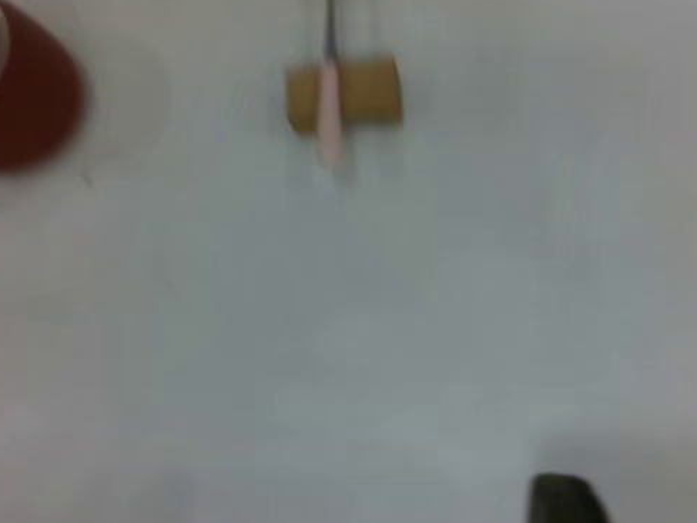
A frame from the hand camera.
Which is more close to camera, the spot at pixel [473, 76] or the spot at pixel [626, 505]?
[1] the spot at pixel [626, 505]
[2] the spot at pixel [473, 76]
1

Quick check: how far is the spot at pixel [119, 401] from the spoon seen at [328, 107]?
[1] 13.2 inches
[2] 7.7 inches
2

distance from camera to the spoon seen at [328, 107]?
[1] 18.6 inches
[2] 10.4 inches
1

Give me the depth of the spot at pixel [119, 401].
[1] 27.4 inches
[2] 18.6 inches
2

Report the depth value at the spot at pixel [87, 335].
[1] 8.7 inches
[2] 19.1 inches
2

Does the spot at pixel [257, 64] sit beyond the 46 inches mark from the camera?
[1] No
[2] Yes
1

